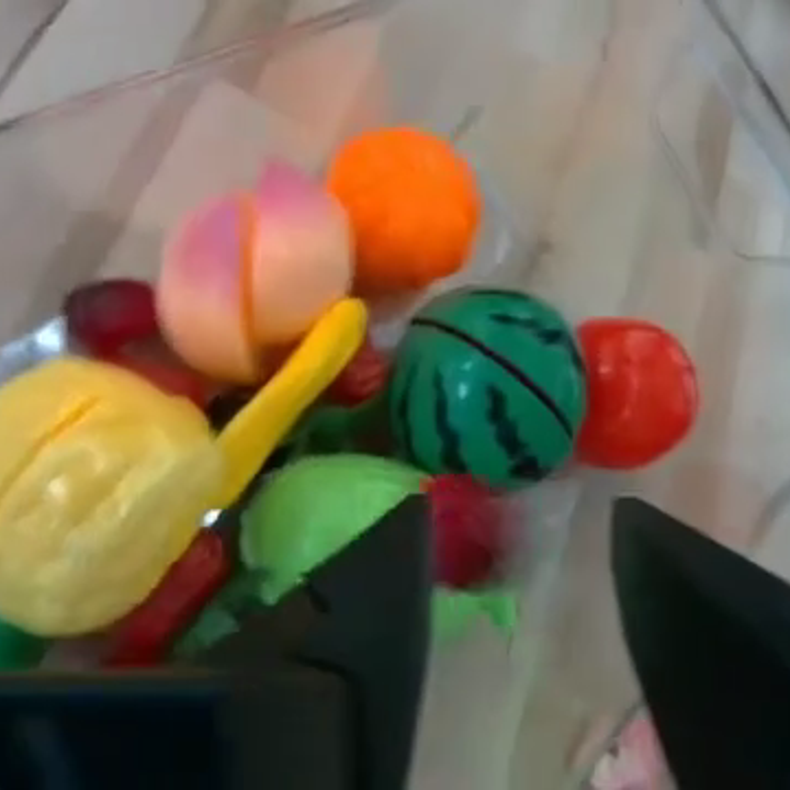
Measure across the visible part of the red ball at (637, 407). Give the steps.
Real size ≈ 4.9 cm
Opposite edges: (636, 466), (639, 321)
Size in the image = sqrt((639 - 636)^2 + (466 - 321)^2) = 145 px
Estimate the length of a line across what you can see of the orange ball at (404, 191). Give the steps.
Real size ≈ 4.9 cm
Opposite edges: (387, 129), (429, 283)
Size in the image = sqrt((429 - 387)^2 + (283 - 129)^2) = 160 px
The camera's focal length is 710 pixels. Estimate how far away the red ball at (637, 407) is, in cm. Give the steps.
Distance = focal length * real size / size in the image = 710 * 4.9 / 145 = 24.0 cm
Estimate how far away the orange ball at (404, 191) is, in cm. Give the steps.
Distance = focal length * real size / size in the image = 710 * 4.9 / 160 = 21.7 cm
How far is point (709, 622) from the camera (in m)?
0.072
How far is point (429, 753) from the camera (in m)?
0.220
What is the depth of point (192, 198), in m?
0.223
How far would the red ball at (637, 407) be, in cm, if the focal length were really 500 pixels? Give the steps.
Distance = focal length * real size / size in the image = 500 * 4.9 / 145 = 16.9 cm
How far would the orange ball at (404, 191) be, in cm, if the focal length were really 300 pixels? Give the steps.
Distance = focal length * real size / size in the image = 300 * 4.9 / 160 = 9.2 cm
